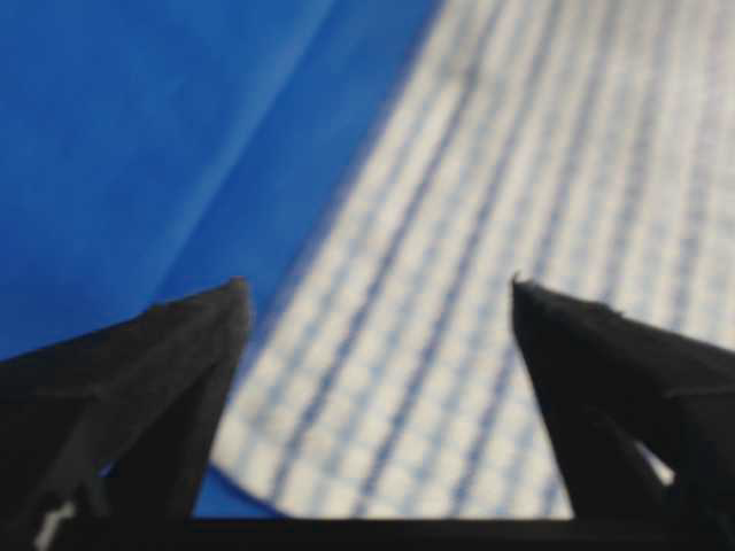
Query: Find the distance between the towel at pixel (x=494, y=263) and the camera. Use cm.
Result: 28.7 cm.
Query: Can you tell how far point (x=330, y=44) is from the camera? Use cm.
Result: 33.3 cm.
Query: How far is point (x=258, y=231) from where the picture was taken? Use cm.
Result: 28.1 cm.
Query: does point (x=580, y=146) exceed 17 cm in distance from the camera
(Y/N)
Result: Y.
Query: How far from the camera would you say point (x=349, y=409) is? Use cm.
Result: 25.3 cm.
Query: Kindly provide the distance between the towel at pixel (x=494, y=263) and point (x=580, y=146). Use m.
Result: 0.076 m.
